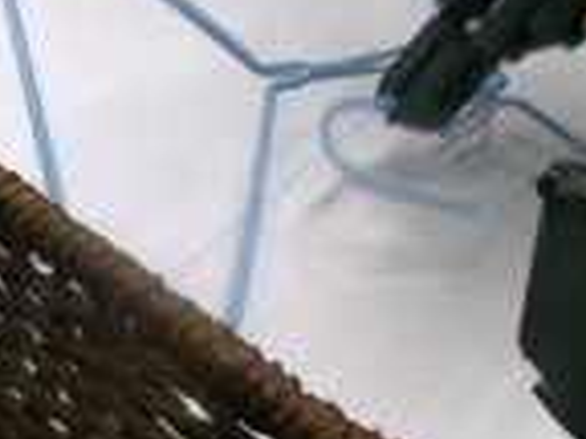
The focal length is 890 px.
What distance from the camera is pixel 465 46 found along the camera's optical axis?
32.5 centimetres

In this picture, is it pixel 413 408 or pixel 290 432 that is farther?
pixel 413 408

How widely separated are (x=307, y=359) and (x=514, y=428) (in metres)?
0.069

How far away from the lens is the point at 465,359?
0.994 ft

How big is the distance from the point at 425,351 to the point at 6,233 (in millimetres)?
169

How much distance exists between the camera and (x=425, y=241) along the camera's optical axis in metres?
0.338

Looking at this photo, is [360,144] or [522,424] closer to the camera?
[522,424]

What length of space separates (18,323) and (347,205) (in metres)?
0.179

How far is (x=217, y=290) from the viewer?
30.5cm

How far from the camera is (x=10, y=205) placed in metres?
0.165

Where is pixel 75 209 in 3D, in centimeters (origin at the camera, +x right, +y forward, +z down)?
(-8.0, 32.0, -0.4)

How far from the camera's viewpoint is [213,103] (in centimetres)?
37.3

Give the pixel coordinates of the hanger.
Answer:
(360, 176)

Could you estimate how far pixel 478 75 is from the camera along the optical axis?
325mm

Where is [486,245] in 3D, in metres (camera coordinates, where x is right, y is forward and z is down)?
(0.071, 0.341, 0.011)

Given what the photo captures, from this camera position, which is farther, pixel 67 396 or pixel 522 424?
pixel 522 424

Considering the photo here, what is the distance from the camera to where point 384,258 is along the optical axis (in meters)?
0.328

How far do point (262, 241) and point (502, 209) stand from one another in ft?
0.322
